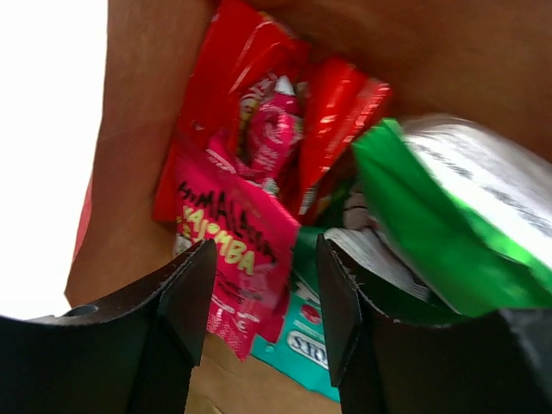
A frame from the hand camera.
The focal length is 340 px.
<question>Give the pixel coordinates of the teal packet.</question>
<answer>(306, 341)</answer>
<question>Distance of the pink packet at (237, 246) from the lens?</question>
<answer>16.8 cm</answer>
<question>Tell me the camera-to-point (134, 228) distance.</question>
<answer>18.5 cm</answer>
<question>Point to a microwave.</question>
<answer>I can't answer that: there isn't a microwave in the photo.</answer>
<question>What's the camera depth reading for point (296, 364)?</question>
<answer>22.8 cm</answer>
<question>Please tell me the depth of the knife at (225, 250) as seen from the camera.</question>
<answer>I don't see the knife anywhere in the frame.</answer>
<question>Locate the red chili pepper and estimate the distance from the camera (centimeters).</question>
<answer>This photo doesn't show any red chili pepper.</answer>
